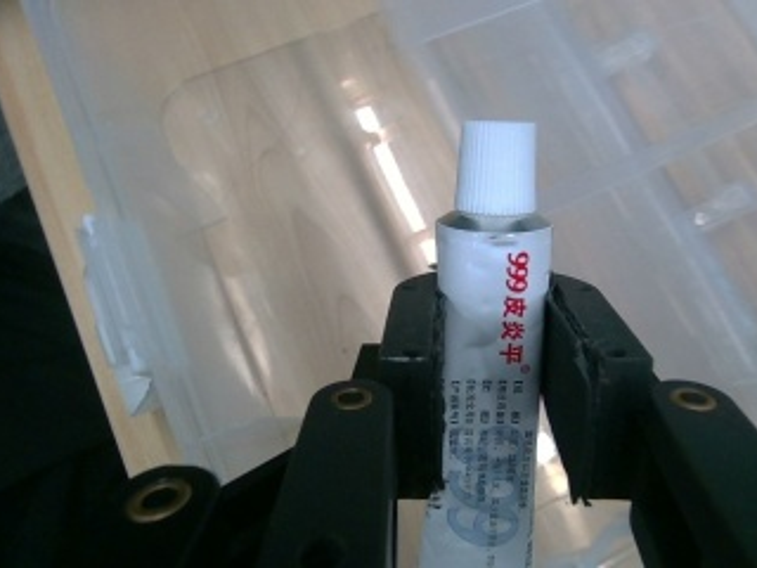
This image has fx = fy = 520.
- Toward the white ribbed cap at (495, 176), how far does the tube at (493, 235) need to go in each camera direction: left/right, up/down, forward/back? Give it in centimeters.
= 0.1 right / 1.1 up / 0.4 forward
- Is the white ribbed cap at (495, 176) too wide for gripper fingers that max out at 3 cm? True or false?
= False
